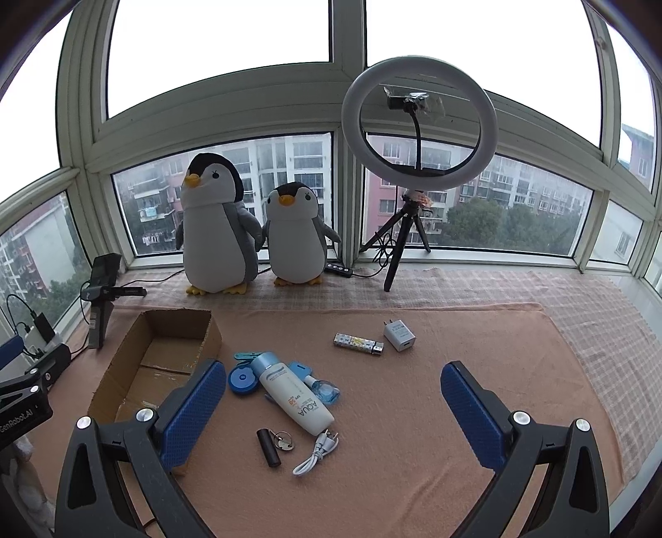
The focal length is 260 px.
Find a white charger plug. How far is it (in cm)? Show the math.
Position in the image: (396, 331)
Edges: (388, 322), (409, 347)
Apparent size = sqrt((409 - 388)^2 + (347 - 322)^2) = 33 px
Physical size ≈ 5.5 cm
Depth = focal length * physical size / apparent size = 260 * 5.5 / 33 = 43.3 cm
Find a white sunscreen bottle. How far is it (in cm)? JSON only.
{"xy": [290, 393], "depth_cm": 31.3}
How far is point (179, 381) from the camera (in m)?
0.341
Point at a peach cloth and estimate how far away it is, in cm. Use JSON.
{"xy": [403, 471], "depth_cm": 24.7}
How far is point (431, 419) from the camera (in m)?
0.304
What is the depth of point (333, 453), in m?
0.273
